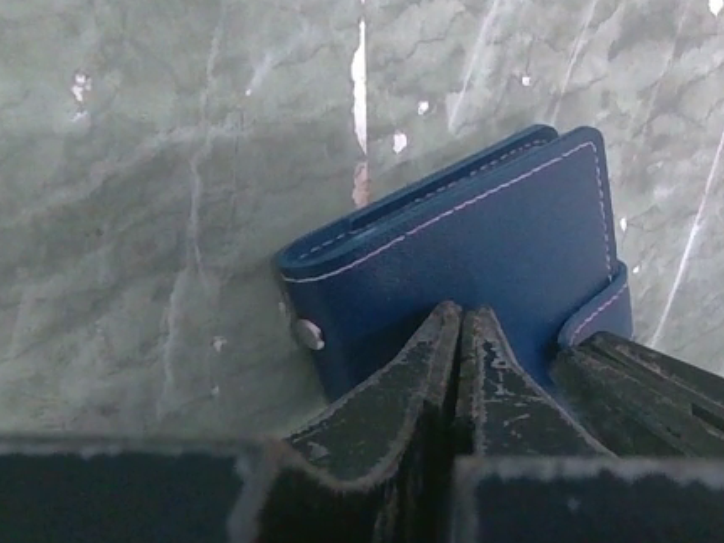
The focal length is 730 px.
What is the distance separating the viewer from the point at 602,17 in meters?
0.166

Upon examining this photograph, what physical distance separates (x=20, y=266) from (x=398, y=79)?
73 mm

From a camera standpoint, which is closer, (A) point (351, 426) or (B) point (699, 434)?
(A) point (351, 426)

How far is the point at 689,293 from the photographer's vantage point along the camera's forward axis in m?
0.224

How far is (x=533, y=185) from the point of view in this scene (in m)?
0.152

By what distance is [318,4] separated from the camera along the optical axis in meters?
0.130

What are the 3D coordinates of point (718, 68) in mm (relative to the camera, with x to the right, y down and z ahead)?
(105, -60, 197)

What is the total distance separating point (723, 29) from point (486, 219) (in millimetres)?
109

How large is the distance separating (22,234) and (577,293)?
112 mm

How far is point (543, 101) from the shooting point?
16.5cm

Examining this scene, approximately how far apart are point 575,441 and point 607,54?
123 mm

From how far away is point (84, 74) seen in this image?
115 millimetres

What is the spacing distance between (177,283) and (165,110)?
0.030 meters

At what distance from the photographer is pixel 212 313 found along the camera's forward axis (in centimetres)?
13.8

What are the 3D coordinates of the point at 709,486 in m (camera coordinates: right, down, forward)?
(0.016, 0.010, 0.031)

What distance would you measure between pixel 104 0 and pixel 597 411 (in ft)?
0.377

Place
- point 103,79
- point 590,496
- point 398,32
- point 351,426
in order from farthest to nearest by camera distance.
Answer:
point 398,32, point 103,79, point 351,426, point 590,496

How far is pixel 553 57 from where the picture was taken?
162 millimetres

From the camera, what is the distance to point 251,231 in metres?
0.137

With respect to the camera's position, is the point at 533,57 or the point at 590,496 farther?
the point at 533,57

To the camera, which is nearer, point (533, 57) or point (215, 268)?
point (215, 268)

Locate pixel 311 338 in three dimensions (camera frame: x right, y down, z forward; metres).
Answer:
(-0.009, 0.012, 0.140)

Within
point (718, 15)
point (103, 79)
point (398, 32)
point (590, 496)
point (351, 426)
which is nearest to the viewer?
point (590, 496)
